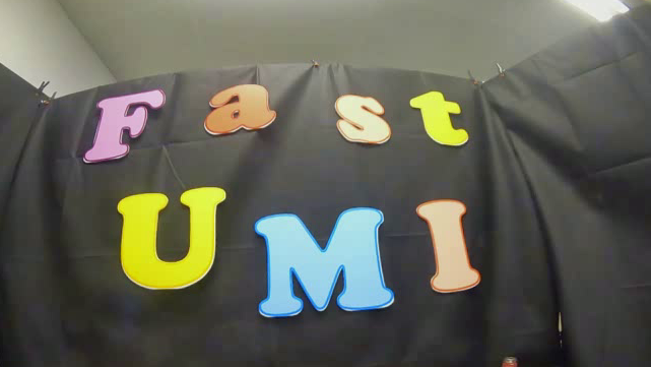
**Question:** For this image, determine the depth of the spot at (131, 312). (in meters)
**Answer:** 0.663 meters.

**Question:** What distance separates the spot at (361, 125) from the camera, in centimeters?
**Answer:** 105.4 centimeters.

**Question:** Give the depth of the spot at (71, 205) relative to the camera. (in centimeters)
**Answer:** 77.9 centimeters.

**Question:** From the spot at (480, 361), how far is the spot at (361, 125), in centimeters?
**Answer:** 89.7 centimeters.

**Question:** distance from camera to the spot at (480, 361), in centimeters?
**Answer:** 71.4 centimeters.

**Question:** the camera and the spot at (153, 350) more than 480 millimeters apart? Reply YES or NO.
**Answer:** YES.

